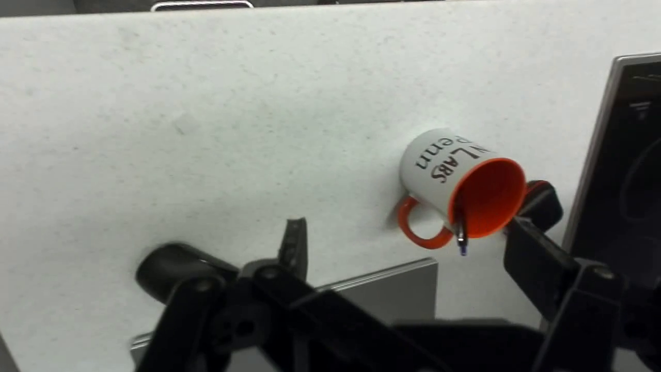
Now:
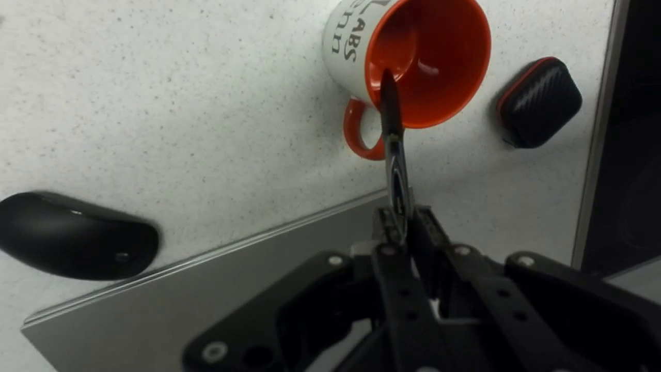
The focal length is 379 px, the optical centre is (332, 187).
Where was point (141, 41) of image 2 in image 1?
[280, 146]
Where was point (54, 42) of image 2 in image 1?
[225, 142]
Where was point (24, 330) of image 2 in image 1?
[132, 351]
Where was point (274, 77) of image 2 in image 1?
[359, 176]
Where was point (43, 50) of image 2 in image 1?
[215, 147]
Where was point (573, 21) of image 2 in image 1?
[560, 157]
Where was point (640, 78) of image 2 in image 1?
[600, 198]
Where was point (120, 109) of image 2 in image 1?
[252, 189]
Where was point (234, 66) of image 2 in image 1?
[335, 167]
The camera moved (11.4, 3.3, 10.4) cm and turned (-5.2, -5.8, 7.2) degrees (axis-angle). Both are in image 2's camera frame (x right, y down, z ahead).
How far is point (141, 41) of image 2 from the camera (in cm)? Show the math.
In image 1: (280, 146)
Lens distortion: small
Corrected for the turn = (280, 146) rotated by (5.2, 5.8, -7.2) degrees = (311, 116)
Parallax in x = 311 − 141 = 170 px
Pixels from centre = 311 − 332 = -21 px
Depth = (focal length × move right − pixels from centre × move ahead) ÷ parallax = (379 × 11.4 − (-21) × 10.4) ÷ 170 = (4320.6 − (-218.4)) ÷ 170 = 4539 ÷ 170 = 26.7 cm
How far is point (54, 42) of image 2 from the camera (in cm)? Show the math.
In image 1: (225, 142)
Lens distortion: small
Corrected for the turn = (225, 142) rotated by (5.2, 5.8, -7.2) degrees = (257, 120)
Parallax in x = 257 − 54 = 203 px
Pixels from centre = 257 − 332 = -75 px
Depth = (focal length × move right − pixels from centre × move ahead) ÷ parallax = (379 × 11.4 − (-75) × 10.4) ÷ 203 = (4320.6 − (-780)) ÷ 203 = 5100.6 ÷ 203 = 25.1 cm
